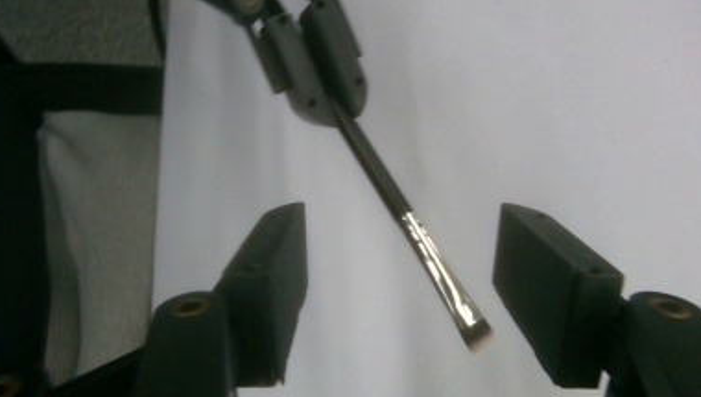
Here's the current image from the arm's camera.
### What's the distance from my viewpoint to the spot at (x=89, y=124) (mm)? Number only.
271

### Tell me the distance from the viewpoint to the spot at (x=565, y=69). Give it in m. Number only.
0.267

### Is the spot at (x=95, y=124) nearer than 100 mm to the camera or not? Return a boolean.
false

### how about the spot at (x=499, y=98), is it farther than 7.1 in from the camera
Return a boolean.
true

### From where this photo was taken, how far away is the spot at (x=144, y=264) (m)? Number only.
0.249

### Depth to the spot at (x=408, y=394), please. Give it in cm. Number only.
20.6

